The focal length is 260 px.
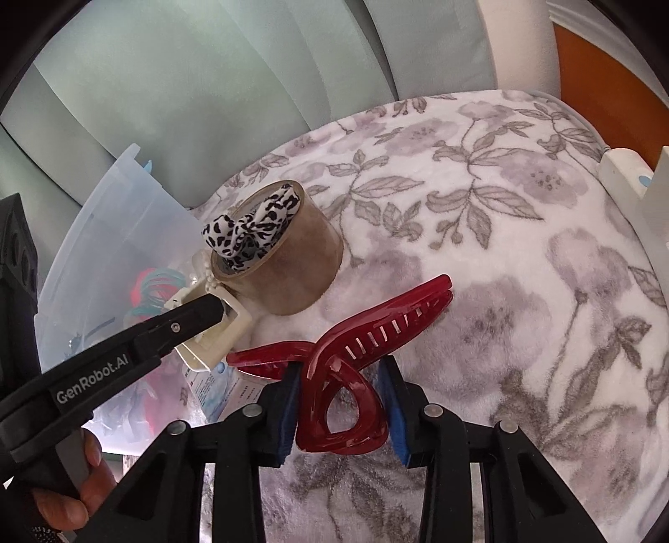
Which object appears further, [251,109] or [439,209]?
[251,109]

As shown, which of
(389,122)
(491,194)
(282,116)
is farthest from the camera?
(282,116)

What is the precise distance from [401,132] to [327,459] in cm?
28.0

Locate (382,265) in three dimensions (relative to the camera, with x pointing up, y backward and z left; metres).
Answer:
(0.018, -0.160, -0.027)

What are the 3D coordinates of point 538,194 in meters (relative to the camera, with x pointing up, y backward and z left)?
(0.067, -0.124, -0.134)

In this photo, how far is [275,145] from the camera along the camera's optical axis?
296mm

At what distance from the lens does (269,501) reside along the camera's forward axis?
0.122 m

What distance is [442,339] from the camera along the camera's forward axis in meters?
0.123

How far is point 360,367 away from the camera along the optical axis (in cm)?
11.1

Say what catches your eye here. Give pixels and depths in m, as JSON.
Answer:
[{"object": "floral blanket", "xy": [523, 251], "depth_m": 0.118}]

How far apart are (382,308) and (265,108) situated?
287 millimetres

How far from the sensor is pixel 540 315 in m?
0.101

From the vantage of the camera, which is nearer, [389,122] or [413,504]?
[413,504]

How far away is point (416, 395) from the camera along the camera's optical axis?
8.5 centimetres

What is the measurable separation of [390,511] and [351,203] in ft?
0.697

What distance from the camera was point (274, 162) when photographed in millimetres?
302

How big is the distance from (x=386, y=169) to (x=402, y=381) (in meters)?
0.177

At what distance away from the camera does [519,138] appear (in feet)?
0.485
